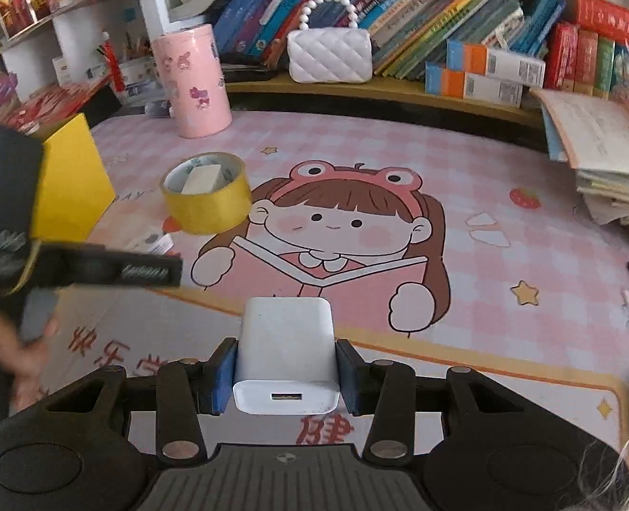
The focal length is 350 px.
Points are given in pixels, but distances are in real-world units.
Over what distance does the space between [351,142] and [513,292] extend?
0.905 ft

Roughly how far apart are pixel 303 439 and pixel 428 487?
0.501 feet

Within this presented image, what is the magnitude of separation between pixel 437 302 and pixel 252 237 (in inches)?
6.55

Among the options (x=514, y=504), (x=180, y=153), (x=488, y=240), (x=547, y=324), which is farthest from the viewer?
(x=180, y=153)

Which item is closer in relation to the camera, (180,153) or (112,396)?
(112,396)

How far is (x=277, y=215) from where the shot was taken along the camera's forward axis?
1.083 ft

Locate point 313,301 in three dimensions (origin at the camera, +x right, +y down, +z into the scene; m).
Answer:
(0.000, 0.020, 0.154)

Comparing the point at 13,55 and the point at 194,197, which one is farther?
the point at 13,55

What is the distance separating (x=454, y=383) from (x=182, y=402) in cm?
6.7

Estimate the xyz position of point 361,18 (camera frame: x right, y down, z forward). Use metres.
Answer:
(0.080, -0.363, 0.454)

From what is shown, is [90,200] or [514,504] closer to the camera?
[514,504]

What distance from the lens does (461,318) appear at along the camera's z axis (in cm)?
23.4

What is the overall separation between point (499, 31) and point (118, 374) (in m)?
0.58

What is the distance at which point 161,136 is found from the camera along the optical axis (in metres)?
0.51

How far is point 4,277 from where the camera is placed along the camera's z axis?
97mm

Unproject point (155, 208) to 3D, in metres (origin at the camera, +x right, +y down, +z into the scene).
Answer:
(-0.172, -0.052, 0.357)

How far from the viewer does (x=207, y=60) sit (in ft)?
1.38

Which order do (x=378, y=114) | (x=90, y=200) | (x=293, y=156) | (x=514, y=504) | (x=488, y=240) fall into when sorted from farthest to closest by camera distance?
(x=378, y=114), (x=293, y=156), (x=90, y=200), (x=488, y=240), (x=514, y=504)

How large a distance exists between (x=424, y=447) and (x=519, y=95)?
0.47 meters

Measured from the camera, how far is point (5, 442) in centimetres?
3.9

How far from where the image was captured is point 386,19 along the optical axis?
44.5 cm

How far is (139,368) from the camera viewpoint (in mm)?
217

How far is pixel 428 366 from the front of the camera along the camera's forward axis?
8.24 inches
